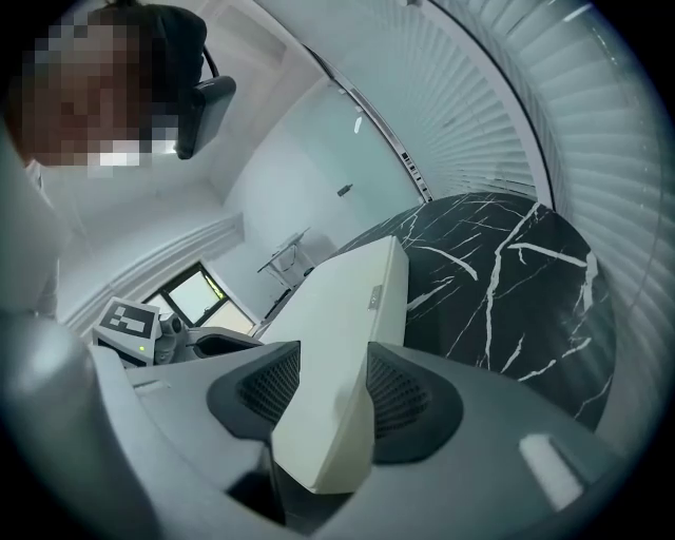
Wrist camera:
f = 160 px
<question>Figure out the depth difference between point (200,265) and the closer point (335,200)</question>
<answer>38 cm.</answer>
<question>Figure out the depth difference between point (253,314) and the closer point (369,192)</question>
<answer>95 cm.</answer>
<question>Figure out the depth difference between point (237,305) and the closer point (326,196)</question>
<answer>66 cm.</answer>
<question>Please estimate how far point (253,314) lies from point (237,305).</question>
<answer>37 cm.</answer>
